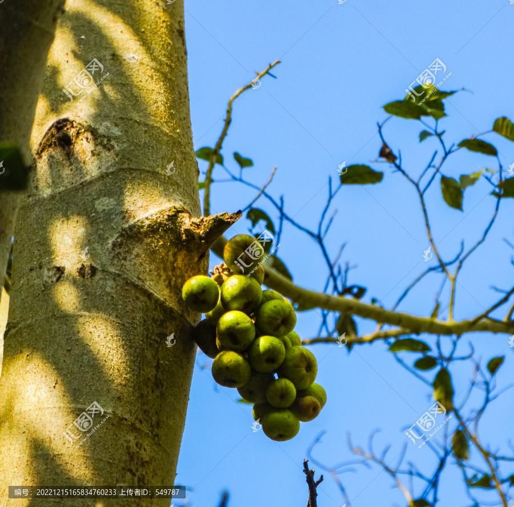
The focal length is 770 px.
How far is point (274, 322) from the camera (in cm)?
59.1
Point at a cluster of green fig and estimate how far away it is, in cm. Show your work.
Position in the image: (256, 342)
Opposite edges: (225, 246), (297, 431)
Size in the image = √((297 - 225)² + (431 - 246)²) = 199 px
True size ≈ 15.3 cm
Depth = focal length × true size / size in the image = 770 × 15.3 / 199 = 59.2 cm
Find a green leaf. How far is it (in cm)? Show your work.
Position in the image: (428, 95)
Opposite edges: (405, 96), (456, 92)
Size in the image = √((456 - 405)² + (96 - 92)²) = 51 px
True size ≈ 5.8 cm
Depth = focal length × true size / size in the image = 770 × 5.8 / 51 = 87.6 cm
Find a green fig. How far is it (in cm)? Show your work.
Position in the image: (241, 294)
Opposite edges: (221, 291), (261, 296)
Size in the image = √((261 - 221)² + (296 - 291)²) = 40 px
True size ≈ 3.1 cm
Depth = focal length × true size / size in the image = 770 × 3.1 / 40 = 59.7 cm
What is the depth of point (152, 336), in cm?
50.4
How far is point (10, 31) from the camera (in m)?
0.35
